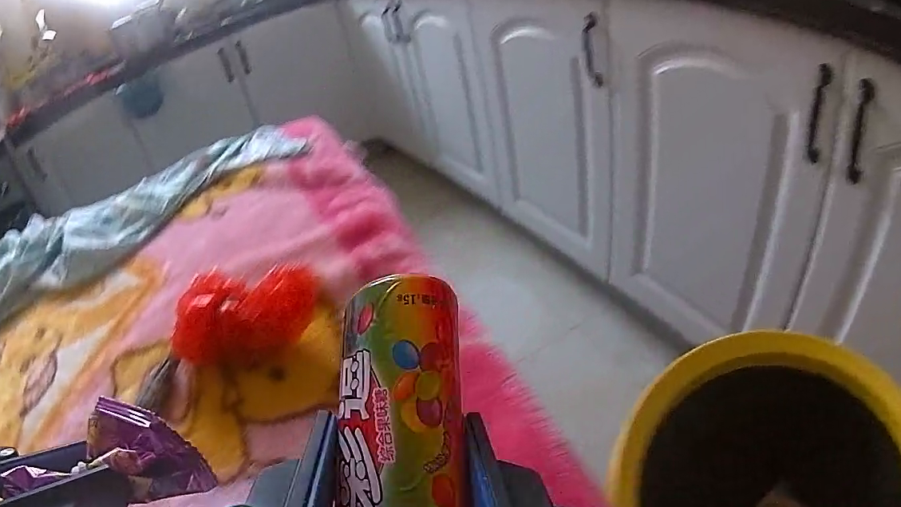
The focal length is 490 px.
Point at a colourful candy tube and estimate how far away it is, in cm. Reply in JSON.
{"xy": [400, 461], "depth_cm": 10.0}
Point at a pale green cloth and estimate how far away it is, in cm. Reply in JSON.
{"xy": [84, 246], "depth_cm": 52.3}
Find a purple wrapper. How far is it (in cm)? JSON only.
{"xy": [148, 445], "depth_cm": 15.4}
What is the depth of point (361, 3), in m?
1.37
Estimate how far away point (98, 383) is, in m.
0.36
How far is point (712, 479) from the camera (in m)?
0.36
